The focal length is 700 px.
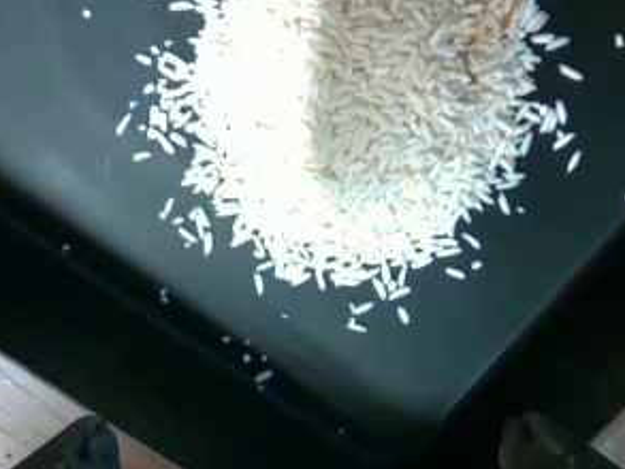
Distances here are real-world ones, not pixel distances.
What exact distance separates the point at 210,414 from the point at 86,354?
0.122 feet

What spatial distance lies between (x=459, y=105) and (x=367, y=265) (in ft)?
0.166

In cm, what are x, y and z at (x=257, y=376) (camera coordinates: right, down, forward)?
(-1.7, 4.2, 20.7)

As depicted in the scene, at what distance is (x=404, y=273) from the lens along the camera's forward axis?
197 mm

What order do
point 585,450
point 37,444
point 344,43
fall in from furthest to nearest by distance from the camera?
point 37,444 → point 344,43 → point 585,450

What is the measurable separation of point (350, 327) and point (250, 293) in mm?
31

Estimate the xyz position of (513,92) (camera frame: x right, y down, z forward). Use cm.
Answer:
(5.2, -3.7, 18.0)

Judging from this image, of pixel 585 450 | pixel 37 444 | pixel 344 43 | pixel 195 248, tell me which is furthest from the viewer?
pixel 37 444

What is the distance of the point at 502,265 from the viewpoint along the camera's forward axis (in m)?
0.197

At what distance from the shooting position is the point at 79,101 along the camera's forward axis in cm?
18.2

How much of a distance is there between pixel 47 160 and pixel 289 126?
67 millimetres

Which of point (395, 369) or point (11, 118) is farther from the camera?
point (395, 369)

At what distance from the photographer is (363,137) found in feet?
0.595

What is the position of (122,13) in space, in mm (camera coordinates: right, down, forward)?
(-49, -57, 175)

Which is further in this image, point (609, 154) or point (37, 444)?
point (37, 444)

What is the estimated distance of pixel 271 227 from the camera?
0.192 metres

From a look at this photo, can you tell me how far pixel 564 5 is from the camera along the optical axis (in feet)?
0.574

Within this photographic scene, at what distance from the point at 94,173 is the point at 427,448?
127mm

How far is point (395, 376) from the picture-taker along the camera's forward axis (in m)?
0.208

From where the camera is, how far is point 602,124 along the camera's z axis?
18.5 cm

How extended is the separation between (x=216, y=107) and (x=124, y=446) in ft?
0.364

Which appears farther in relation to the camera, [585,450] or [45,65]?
[45,65]

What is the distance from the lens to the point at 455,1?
17.1cm
